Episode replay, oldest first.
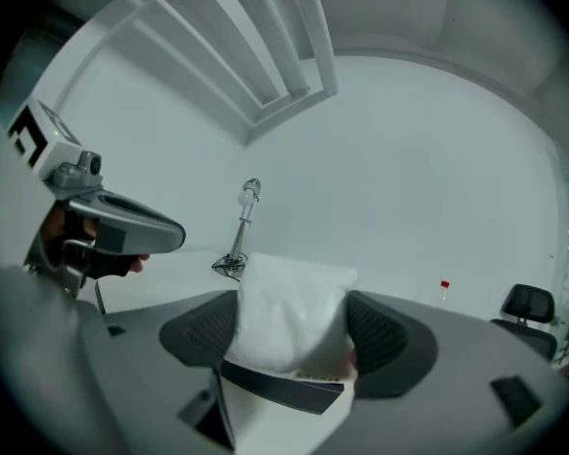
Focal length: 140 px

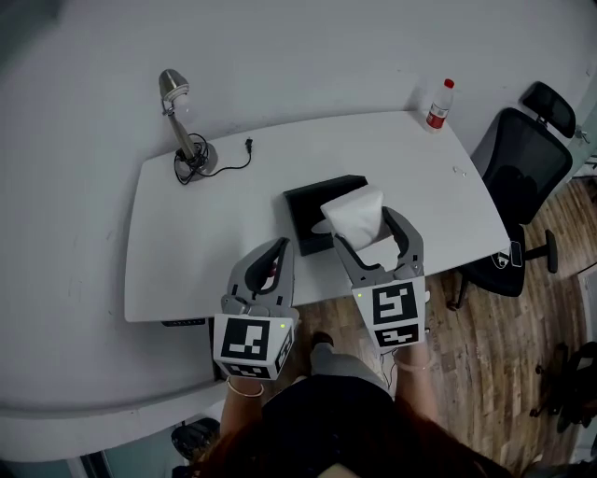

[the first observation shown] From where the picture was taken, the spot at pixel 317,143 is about 67.1 centimetres away.
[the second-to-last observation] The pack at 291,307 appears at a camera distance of 7.8 centimetres.
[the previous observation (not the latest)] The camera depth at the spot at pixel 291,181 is 71.2 centimetres.
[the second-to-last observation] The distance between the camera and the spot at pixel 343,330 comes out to 7.5 centimetres.
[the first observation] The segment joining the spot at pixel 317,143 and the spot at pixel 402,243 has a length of 61.9 centimetres.
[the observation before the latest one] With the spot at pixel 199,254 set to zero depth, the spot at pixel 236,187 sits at 16.1 centimetres.
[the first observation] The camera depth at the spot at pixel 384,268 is 51.2 centimetres.
